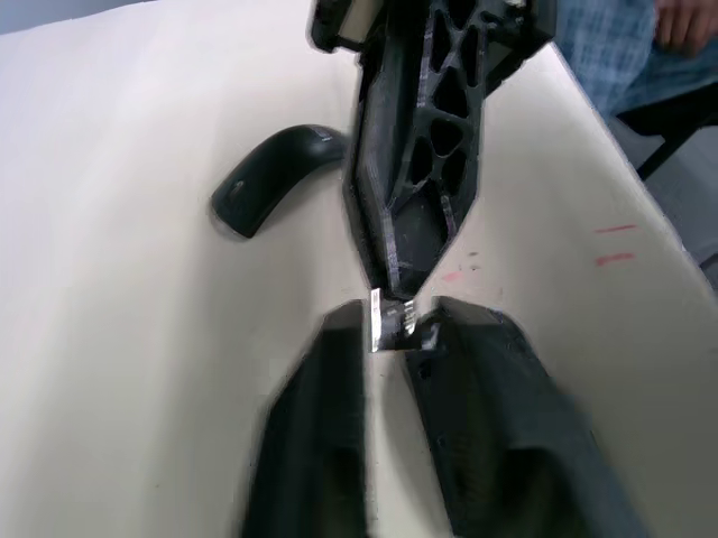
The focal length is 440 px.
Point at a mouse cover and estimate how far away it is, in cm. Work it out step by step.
Position in the image: (274, 178)
Edges: (220, 221), (328, 127)
Size in the image = √((328 − 220)² + (221 − 127)²) = 143 px
Actual size ≈ 9.6 cm
Depth = focal length × actual size ÷ size in the image = 440 × 9.6 ÷ 143 = 29.5 cm
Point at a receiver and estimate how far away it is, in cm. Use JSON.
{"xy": [390, 322], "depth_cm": 9.4}
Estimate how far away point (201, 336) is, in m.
0.25
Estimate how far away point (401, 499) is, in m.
0.19
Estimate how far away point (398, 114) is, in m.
0.09
